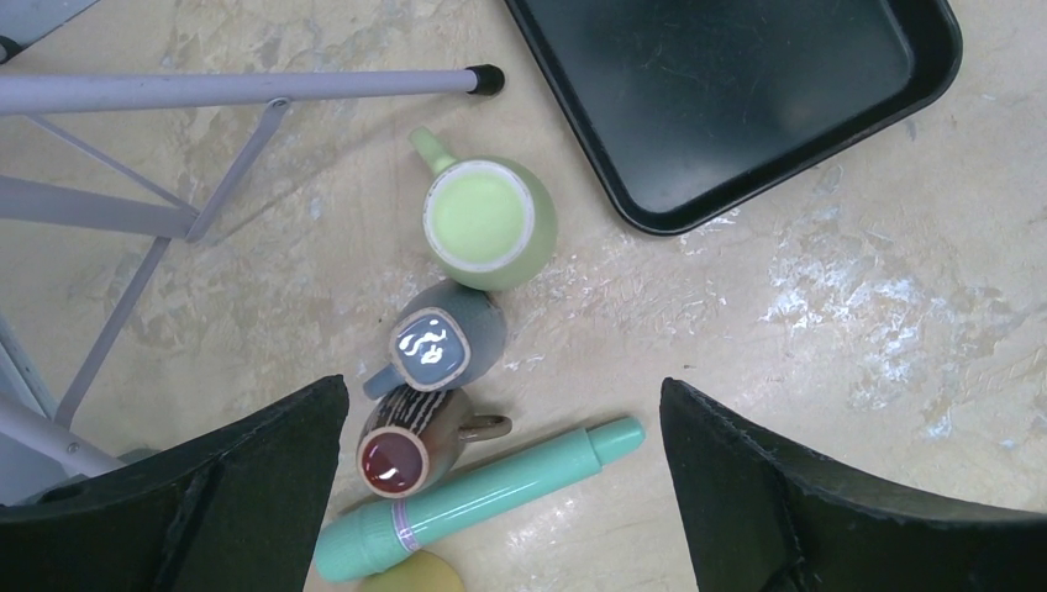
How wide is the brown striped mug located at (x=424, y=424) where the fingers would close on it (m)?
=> Somewhere near 0.06 metres.
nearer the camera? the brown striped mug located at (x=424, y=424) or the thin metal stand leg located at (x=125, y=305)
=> That would be the brown striped mug.
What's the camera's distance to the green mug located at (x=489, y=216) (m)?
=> Estimated at 0.27 metres.
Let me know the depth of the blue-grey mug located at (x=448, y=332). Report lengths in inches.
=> About 11 inches from the camera.
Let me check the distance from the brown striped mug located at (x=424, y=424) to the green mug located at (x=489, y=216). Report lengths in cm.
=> Roughly 13 centimetres in a straight line.
